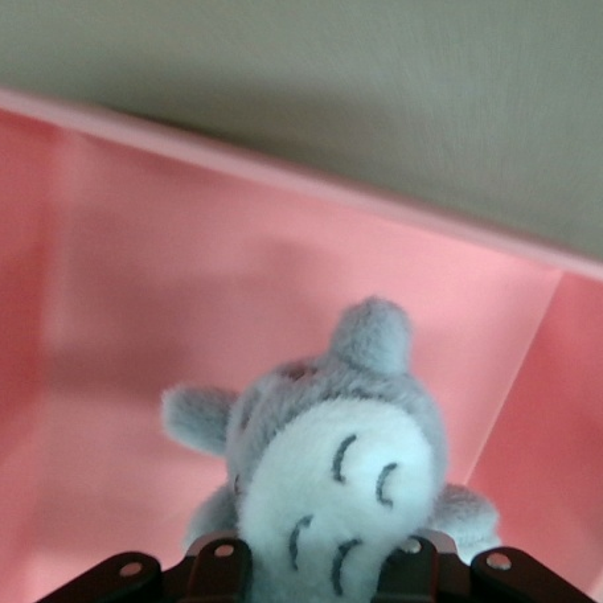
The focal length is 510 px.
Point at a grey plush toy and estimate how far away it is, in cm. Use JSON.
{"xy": [335, 446], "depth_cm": 11.5}
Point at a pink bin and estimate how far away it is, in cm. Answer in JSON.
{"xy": [123, 258], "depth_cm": 21.9}
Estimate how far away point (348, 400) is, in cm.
12.2
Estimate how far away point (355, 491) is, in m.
0.112
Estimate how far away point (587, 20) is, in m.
0.193
